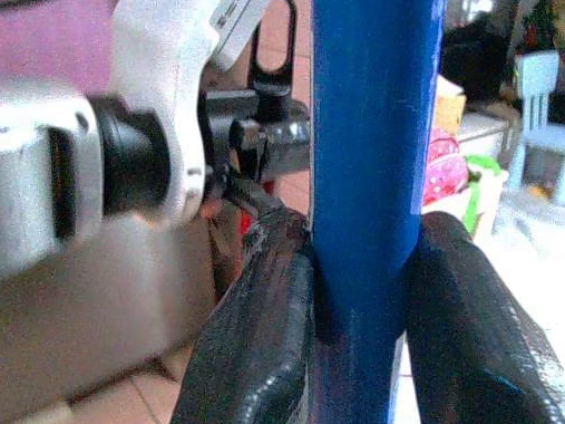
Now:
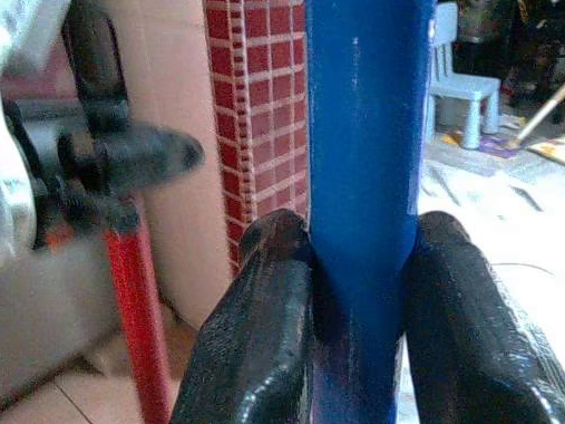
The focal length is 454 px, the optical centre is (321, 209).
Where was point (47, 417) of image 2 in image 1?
[120, 412]
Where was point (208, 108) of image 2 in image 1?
hidden
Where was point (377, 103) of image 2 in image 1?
moved
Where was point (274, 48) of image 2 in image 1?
hidden
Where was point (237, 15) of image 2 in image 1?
hidden
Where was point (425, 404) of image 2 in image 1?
on the gripper
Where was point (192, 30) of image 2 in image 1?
hidden
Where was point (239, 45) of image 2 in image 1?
hidden
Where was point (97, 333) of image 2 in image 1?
[175, 338]
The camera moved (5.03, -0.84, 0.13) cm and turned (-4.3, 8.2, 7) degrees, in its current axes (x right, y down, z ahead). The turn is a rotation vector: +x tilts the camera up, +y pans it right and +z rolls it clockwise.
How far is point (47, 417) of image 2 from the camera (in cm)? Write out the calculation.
In image 1: (120, 412)
Lens distortion: small
With the camera's turn undone = (120, 412) rotated by (4.3, -8.2, -7) degrees = (71, 413)
Parallax in x = 71 - 47 = 24 px
Pixels from centre = 71 - 321 = -250 px
Depth = (focal length * move right - pixels from centre * move ahead) / parallax = (454 * 5.03 - (-250) * 0.13) / 24 = (2283.62 - (-32.5)) / 24 = 2316.12 / 24 = 96.5 cm
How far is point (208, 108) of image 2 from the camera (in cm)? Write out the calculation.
In image 1: hidden, so can't triangulate
Estimated depth ~ 76.4 cm
